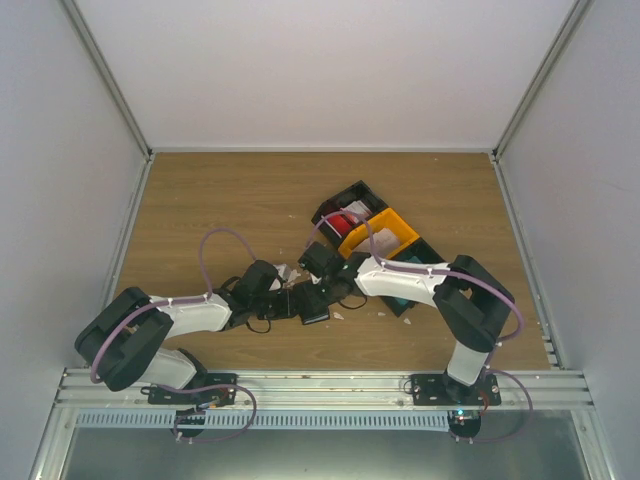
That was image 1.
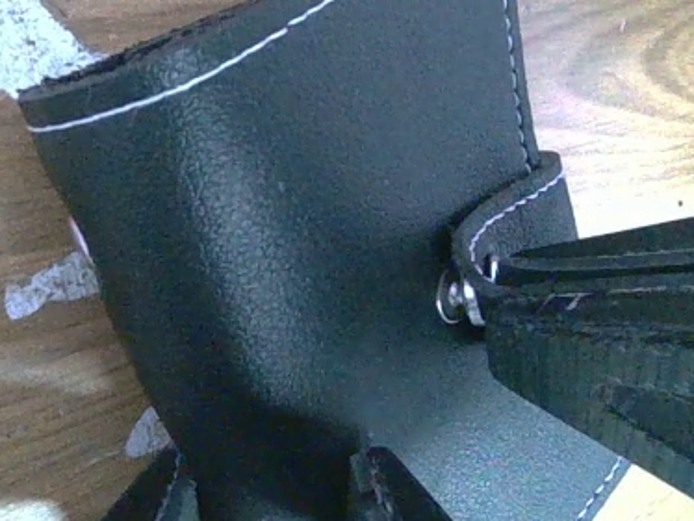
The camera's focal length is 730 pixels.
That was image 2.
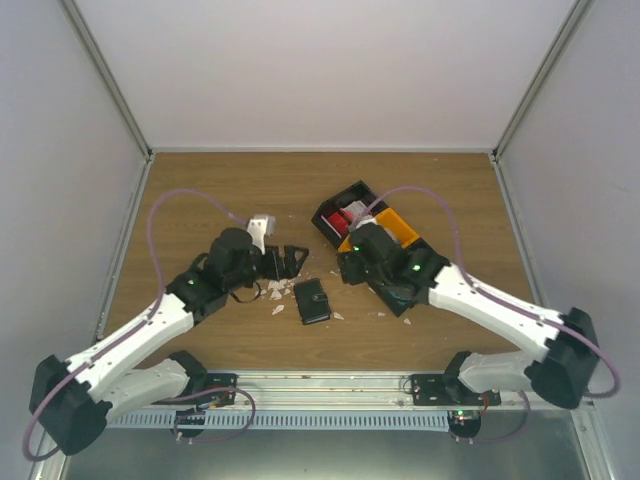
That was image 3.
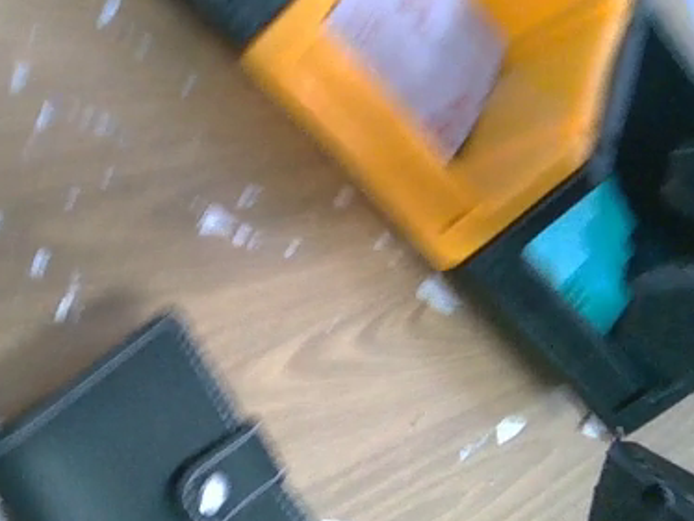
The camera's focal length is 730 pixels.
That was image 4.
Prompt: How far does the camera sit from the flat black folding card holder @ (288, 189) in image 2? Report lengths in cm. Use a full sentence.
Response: The estimated depth of the flat black folding card holder @ (288, 189) in image 2 from the camera is 8.0 centimeters.

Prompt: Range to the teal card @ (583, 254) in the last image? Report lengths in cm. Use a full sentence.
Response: The z-distance from the camera to the teal card @ (583, 254) in the last image is 38.4 centimeters.

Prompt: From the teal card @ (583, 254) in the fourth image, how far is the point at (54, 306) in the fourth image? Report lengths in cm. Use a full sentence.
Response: From the teal card @ (583, 254) in the fourth image to the point at (54, 306) in the fourth image it is 26.8 centimeters.

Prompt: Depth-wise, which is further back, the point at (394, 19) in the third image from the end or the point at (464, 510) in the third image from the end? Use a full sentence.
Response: Of the point at (394, 19) in the third image from the end and the point at (464, 510) in the third image from the end, the one sitting further away is the point at (464, 510) in the third image from the end.

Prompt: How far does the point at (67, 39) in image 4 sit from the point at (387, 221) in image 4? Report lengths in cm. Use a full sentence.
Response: The 3D distance between the point at (387, 221) in image 4 and the point at (67, 39) in image 4 comes to 15.3 centimeters.

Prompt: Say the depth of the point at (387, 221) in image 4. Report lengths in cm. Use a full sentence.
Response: The photo places the point at (387, 221) in image 4 at a depth of 32.5 centimeters.

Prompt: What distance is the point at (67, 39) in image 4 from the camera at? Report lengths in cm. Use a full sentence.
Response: From the lens, the point at (67, 39) in image 4 is about 24.3 centimeters away.

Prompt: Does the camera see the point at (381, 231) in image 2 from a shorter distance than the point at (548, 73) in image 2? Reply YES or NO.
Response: YES

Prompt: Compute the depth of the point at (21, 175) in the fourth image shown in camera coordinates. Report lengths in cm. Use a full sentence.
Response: Measured from the camera, the point at (21, 175) in the fourth image shown is 22.1 centimeters away.

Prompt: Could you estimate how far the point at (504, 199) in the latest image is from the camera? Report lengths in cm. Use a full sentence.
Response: The distance between the lens and the point at (504, 199) in the latest image is 29.1 centimeters.

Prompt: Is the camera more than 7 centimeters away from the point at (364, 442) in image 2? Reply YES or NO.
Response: YES

